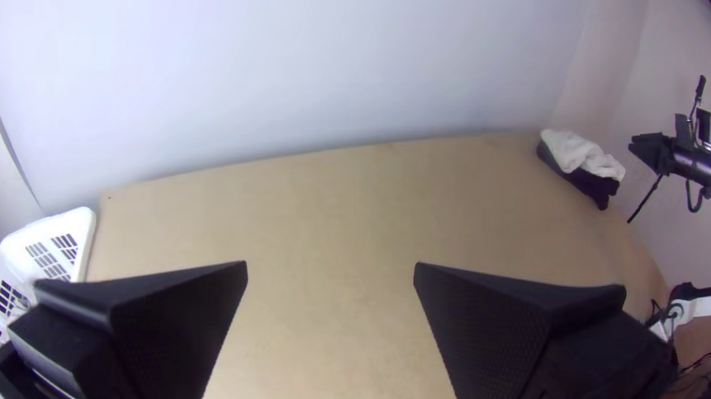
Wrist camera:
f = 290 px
Operator: Given the spot at pixel (288, 274) and the spot at pixel (222, 44), return the one closer to the camera.
Robot: The spot at pixel (288, 274).
Operator: I need the actual distance from the spot at pixel (201, 232) to the spot at pixel (360, 189), not the on-screen one.
Robot: Roughly 272 millimeters.
Operator: Please report the distance between the lens and the spot at pixel (201, 232).
Robot: Roughly 384 millimeters.
